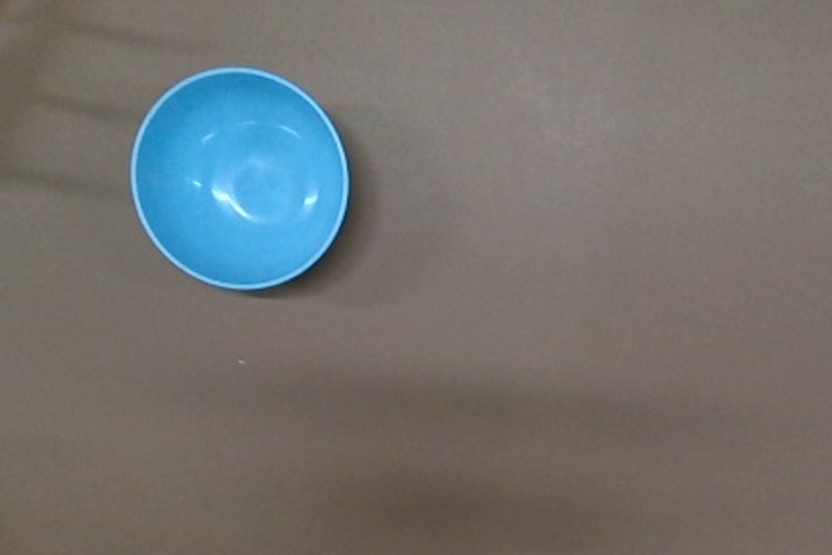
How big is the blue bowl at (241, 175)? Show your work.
Physical size: about 13.5 cm
Edge pixels: (240, 69), (240, 289)
Apparent size = 289 - 69 = 220 px
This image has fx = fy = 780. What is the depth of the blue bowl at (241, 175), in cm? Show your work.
Depth = focal length * physical size / apparent size = 780 * 13.5 / 220 = 47.9 cm
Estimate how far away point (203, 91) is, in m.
0.476
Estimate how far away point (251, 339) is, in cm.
54.4
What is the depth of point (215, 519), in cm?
56.3
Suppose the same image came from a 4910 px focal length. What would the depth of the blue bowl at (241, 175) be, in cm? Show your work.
Depth = focal length * physical size / apparent size = 4910 * 13.5 / 220 = 301.3 cm
